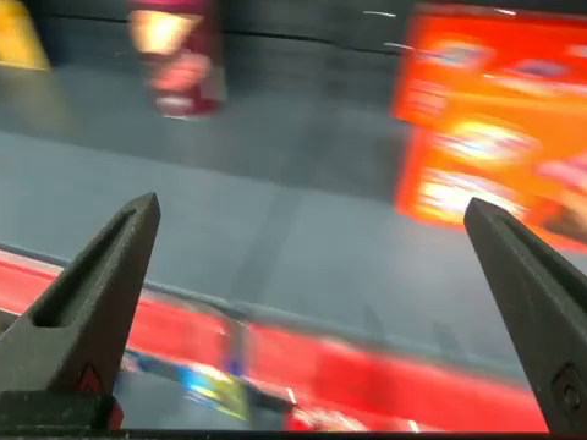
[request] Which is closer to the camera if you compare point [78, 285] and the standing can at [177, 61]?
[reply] Between point [78, 285] and the standing can at [177, 61], the one that comes first in depth is point [78, 285].
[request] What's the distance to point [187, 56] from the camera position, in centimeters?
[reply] Point [187, 56] is at a depth of 35.7 centimeters.
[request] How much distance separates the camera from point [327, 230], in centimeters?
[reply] In this image, the depth of point [327, 230] is roughly 29.1 centimeters.
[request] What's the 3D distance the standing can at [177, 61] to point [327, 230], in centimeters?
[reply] The actual distance between the standing can at [177, 61] and point [327, 230] is close to 20.7 centimeters.
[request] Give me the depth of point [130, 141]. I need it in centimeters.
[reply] Point [130, 141] has a depth from the camera of 37.9 centimeters.
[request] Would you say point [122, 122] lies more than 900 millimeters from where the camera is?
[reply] no
